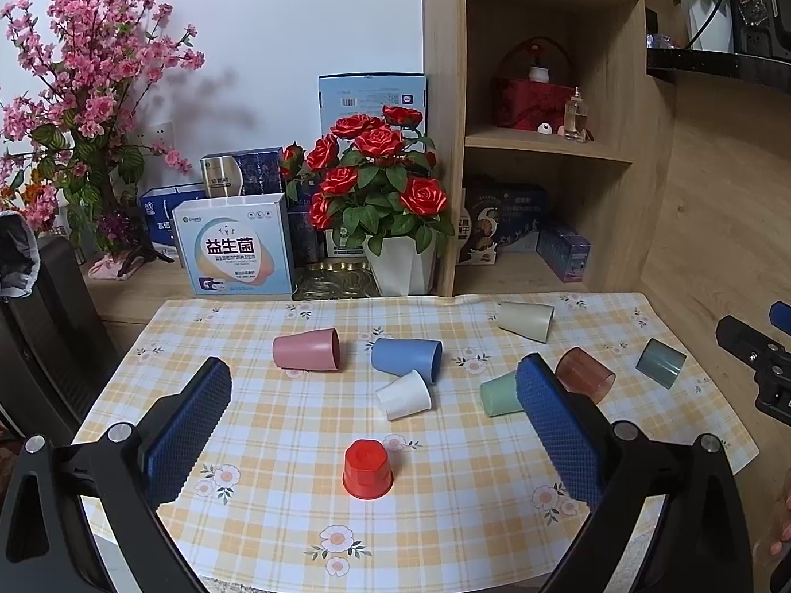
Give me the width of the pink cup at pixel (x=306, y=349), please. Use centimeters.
6.6 cm.

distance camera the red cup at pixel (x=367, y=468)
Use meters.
0.343 m.

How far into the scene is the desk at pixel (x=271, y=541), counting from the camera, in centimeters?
30.3 cm.

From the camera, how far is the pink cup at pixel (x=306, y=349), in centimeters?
54.9 cm.

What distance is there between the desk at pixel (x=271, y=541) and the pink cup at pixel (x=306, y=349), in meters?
0.309 m.

